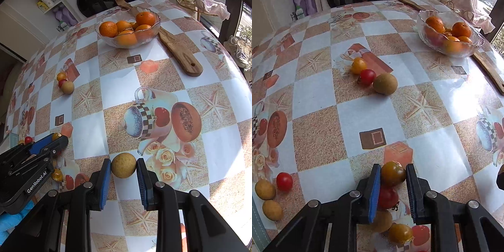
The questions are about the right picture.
- Depth-wise, the yellow tomato at (x=400, y=233) or the surface at (x=502, y=86): which comes first?
= yellow tomato at (x=400, y=233)
- Estimate the extra distance from the camera to the long wooden board at (x=491, y=71) compared with the dark yellow-brown cherry tomato at (x=393, y=173). Report lengths in inches.
= 2.6
- Tell me the distance from the viewpoint to the red tomato at (x=284, y=181). Report lengths in inches.
= 4.4
- Looking at this photo, what's the depth of the surface at (x=419, y=246)? Report lengths in inches.
= 3.9
- Is the longan at (x=385, y=83) at less than 4 in from the camera? (Y/N)
= N
